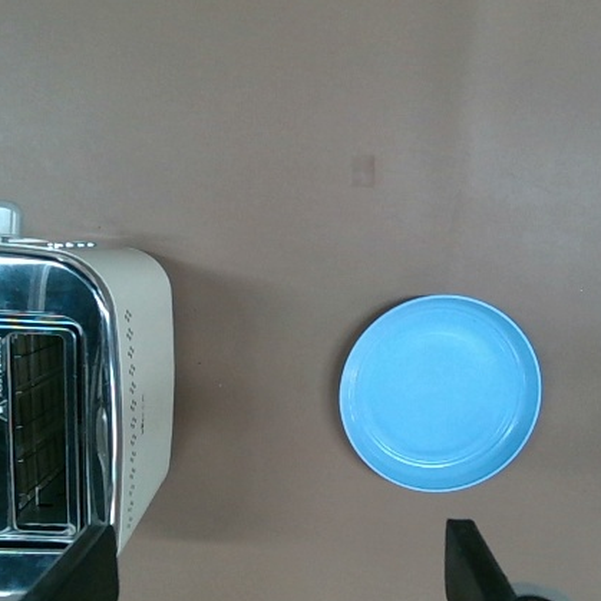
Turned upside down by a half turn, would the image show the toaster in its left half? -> no
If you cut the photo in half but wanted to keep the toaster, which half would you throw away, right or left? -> right
